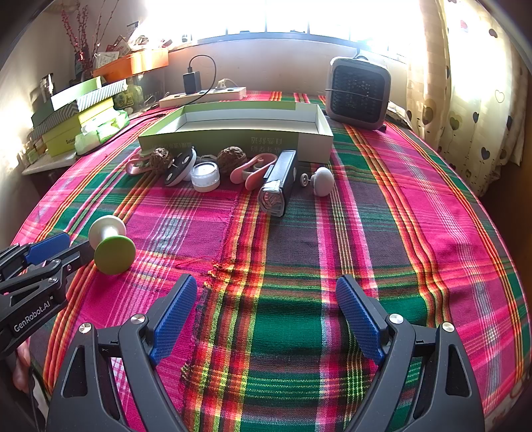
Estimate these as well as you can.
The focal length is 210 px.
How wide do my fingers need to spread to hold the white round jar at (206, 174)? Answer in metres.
0.027m
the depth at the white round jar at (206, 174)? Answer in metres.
0.175m
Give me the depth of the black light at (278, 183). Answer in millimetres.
150mm
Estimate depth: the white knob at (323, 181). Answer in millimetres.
170mm
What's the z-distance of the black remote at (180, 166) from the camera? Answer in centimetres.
18.2cm
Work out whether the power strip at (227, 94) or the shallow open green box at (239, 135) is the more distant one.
the power strip
